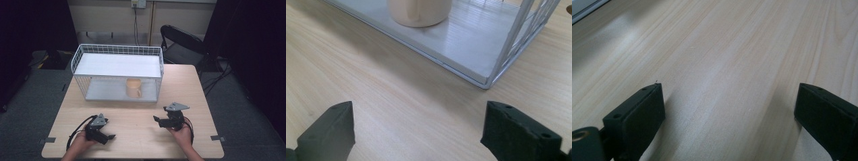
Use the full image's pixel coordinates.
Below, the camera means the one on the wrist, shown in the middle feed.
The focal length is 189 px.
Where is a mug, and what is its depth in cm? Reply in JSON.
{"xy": [418, 10], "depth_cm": 21.4}
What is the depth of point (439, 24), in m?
0.241
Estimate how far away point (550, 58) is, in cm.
21.7
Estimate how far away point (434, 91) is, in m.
0.194
